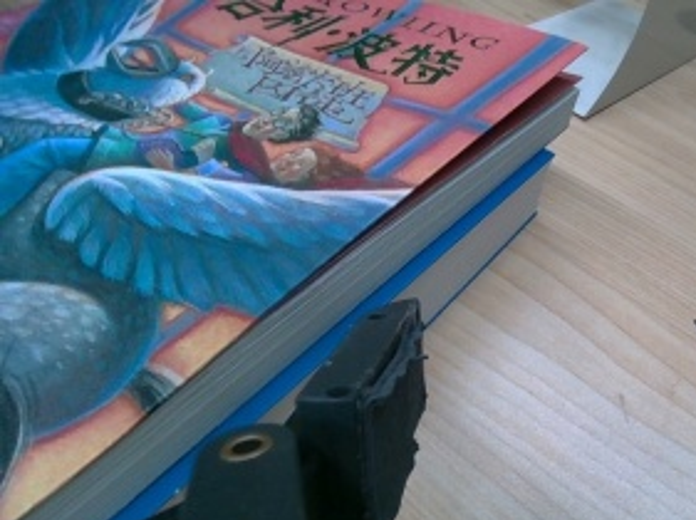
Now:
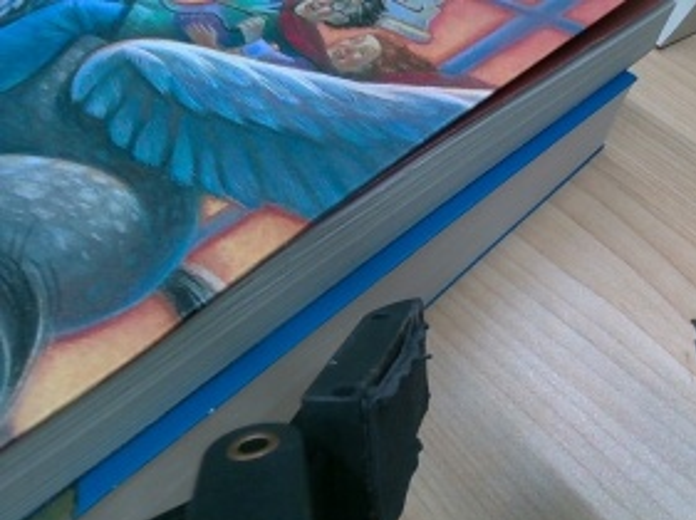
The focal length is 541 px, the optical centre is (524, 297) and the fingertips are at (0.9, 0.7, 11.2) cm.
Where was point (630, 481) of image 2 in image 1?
out of view
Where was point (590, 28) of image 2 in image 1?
[497, 125]
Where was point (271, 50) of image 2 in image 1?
[221, 168]
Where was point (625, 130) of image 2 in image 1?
[555, 195]
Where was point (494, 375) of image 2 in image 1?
[443, 433]
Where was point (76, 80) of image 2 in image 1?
[50, 210]
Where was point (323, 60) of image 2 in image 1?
[266, 173]
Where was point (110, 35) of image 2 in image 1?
[79, 168]
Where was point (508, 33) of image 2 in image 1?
[426, 136]
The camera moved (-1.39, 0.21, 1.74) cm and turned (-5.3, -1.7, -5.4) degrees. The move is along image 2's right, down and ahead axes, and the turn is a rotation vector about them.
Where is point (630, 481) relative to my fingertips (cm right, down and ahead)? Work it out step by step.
Same point in image 1: out of view, so can't triangulate
Depth ≈ 13.6 cm
Right of the camera = (x − centre x) × depth / focal length = (630 − 524) × 13.6 / 541 = 2.7 cm
Down from the camera = (y − centre y) × depth / focal length = (481 − 297) × 13.6 / 541 = 4.6 cm
Offset = (right, down, depth) − fingertips = (2.7, 4.6, 13.6) − (0.9, 0.7, 11.2) = (1.8, 3.9, 2.4) cm
If I closed now, would that point be between the fingertips? no
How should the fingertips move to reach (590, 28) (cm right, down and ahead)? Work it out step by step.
Same point in image 1: (497, 125)
Lens distortion: small
With the camera's turn undone = (497, 125) rotated by (5.3, 1.7, 5.4) degrees = (532, 67)
Shift in x = 532 − 590 = -58 px
Pixels from centre = 532 − 524 = 8 px
Depth = (focal length × move right − pixels from centre × move ahead) / shift = (541 × (-1.39) − 8 × 1.74) / (-58) = (-751.99 − 13.92) / (-58) = -765.91 / (-58) = 13.2 cm
Right of the camera = (x − centre x) × depth / focal length = (590 − 524) × 13.2 / 541 = 1.6 cm
Down from the camera = (y − centre y) × depth / focal length = (28 − 297) × 13.2 / 541 = -6.6 cm
Offset = (right, down, depth) − fingertips = (1.6, -6.6, 13.2) − (0.9, 0.7, 11.2) = (0.7, -7.3, 2.0) cm
If I closed now, would that point be between the fingertips? no
